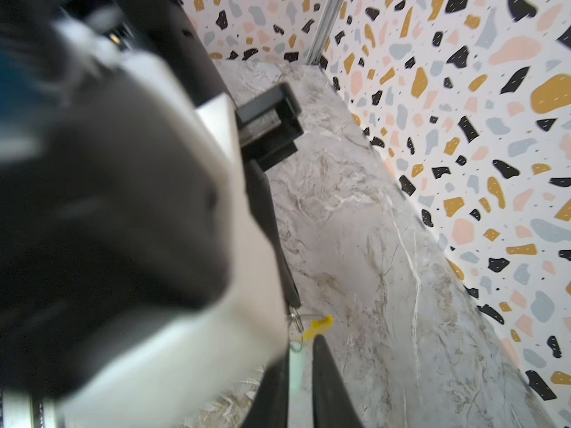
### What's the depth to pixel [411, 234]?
About 22.8 inches.

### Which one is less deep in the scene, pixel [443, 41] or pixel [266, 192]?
Pixel [266, 192].

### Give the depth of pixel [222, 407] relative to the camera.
About 12.8 inches.

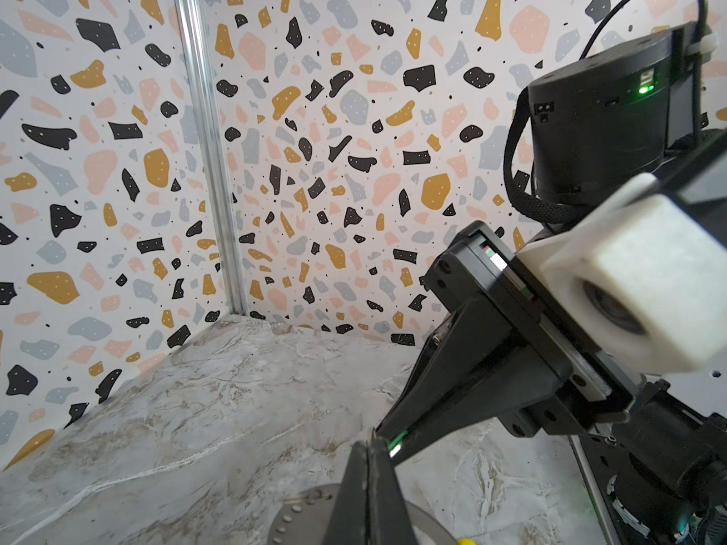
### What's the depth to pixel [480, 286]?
About 5.2 inches.

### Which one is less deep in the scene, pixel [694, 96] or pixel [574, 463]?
Pixel [694, 96].

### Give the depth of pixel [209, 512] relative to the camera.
About 13.3 inches.

